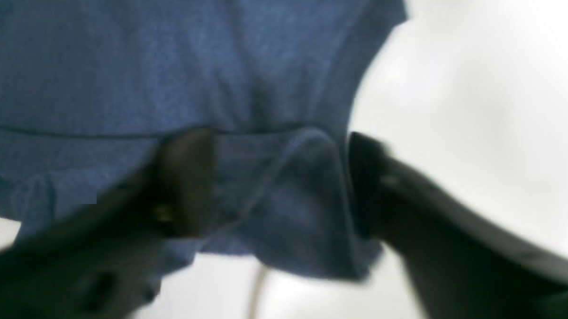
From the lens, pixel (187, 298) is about 19.6 cm away.
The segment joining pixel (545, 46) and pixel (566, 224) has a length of 9.7 cm.
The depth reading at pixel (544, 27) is 14.2 cm.
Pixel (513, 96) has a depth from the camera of 14.5 cm.
